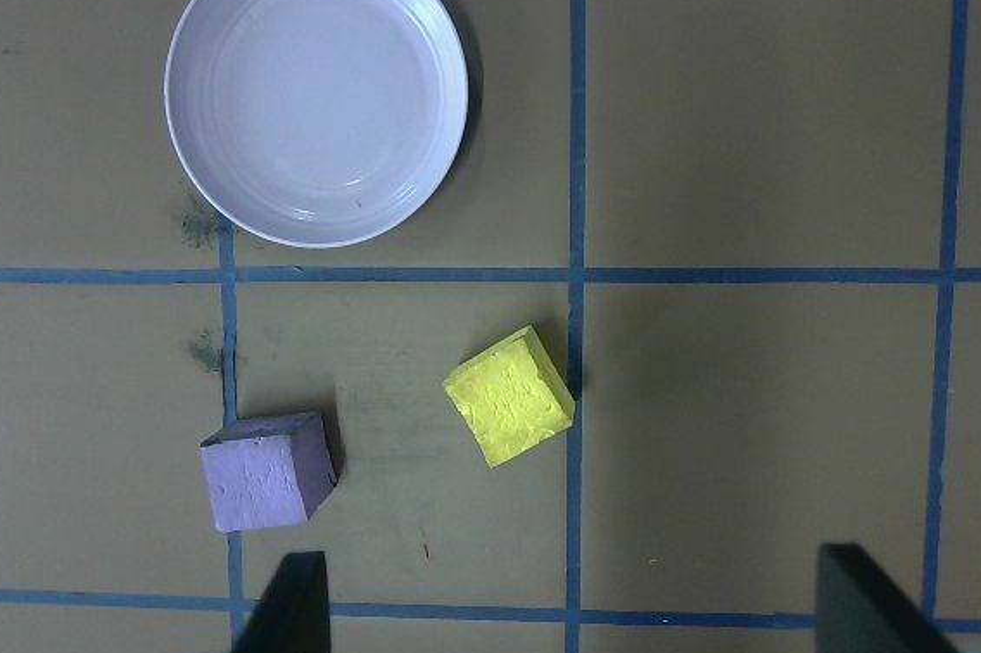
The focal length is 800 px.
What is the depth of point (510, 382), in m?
0.486
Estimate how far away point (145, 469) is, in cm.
56.9
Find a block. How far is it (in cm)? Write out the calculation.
Location: (508, 391)
Edges: (485, 351), (537, 443)
Size in pixels = sqrt((537 - 485)^2 + (443 - 351)^2) = 106 px
True size ≈ 6.4 cm
Depth = focal length * true size / size in pixels = 800 * 6.4 / 106 = 48.3 cm
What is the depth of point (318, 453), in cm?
53.7
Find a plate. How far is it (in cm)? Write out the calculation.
Location: (316, 78)
Edges: (164, 90), (467, 90)
Size in pixels = 467 - 164 = 303 px
True size ≈ 19.7 cm
Depth = focal length * true size / size in pixels = 800 * 19.7 / 303 = 52.0 cm
